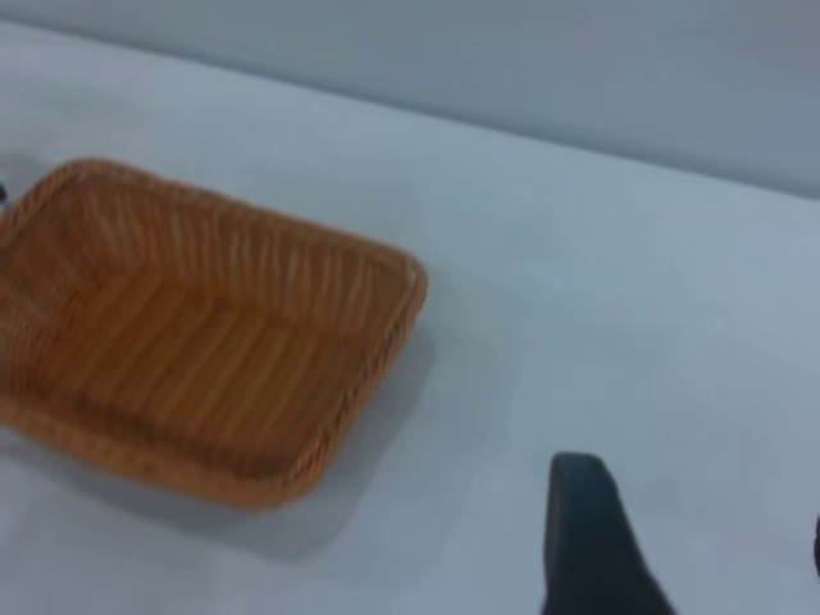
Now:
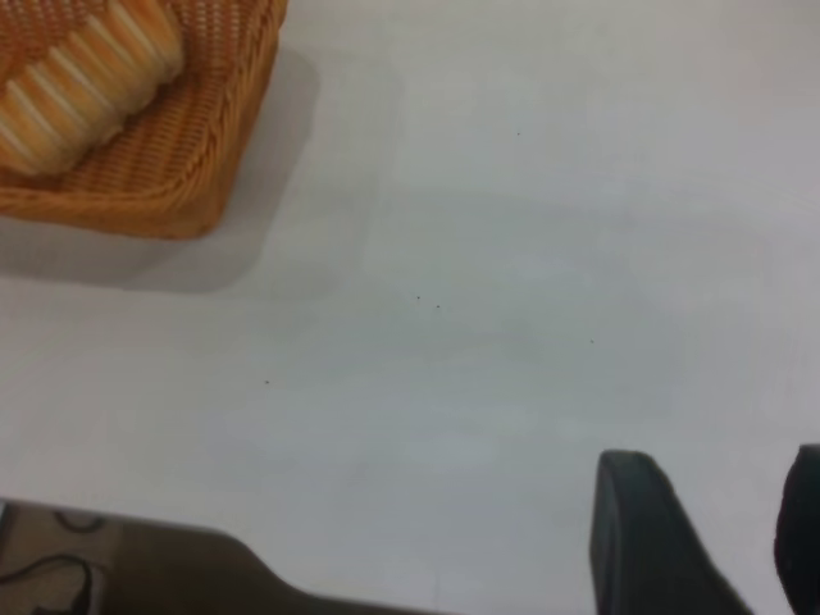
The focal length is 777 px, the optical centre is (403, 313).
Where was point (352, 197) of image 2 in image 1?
[446, 487]
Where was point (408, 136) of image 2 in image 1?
[510, 432]
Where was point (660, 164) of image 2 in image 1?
[765, 521]
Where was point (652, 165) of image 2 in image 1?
[757, 520]
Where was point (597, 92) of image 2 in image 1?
[708, 425]
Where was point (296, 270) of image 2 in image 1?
[377, 557]
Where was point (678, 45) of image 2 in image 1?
[797, 391]
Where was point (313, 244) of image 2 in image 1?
[399, 530]
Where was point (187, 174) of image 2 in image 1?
[296, 475]
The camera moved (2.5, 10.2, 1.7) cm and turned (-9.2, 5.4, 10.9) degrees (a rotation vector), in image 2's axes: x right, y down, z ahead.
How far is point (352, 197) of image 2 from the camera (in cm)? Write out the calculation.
Match in image 1: (446, 487)
Lens distortion: small
With the camera's turn undone = (446, 487) rotated by (9.2, -5.4, -10.9) degrees = (393, 356)
Parallax in y = 356 - 197 = 159 px
Pixels from centre = 356 - 313 = 43 px
Depth = (focal length · move down - pixels from centre · move ahead) / parallax = (777 · 10.2 - 43 · 1.7) / 159 = (7925.4 - 73.1) / 159 = 7852.3 / 159 = 49.4 cm
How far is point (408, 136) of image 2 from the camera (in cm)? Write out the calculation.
Match in image 1: (510, 432)
Lens distortion: small
With the camera's turn undone = (510, 432) rotated by (9.2, -5.4, -10.9) degrees = (444, 291)
Parallax in y = 291 - 136 = 155 px
Pixels from centre = 291 - 313 = -22 px
Depth = (focal length · move down - pixels from centre · move ahead) / parallax = (777 · 10.2 - (-22) · 1.7) / 155 = (7925.4 - (-37.4)) / 155 = 7962.8 / 155 = 51.4 cm
